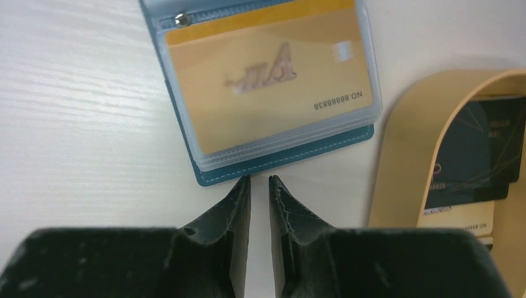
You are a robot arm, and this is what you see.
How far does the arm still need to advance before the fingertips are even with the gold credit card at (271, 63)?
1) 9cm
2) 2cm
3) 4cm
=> 2)
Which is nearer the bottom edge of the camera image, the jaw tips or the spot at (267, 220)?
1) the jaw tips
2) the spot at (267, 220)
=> 2)
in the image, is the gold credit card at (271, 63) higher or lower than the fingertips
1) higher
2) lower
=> 1)
